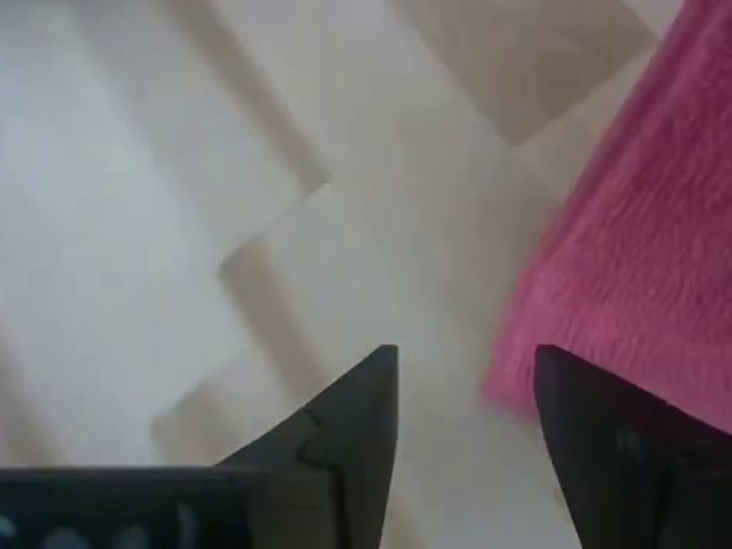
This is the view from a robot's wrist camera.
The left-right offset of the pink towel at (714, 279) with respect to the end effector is 5.9 centimetres to the right.
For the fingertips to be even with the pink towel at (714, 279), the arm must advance 1.2 centimetres.
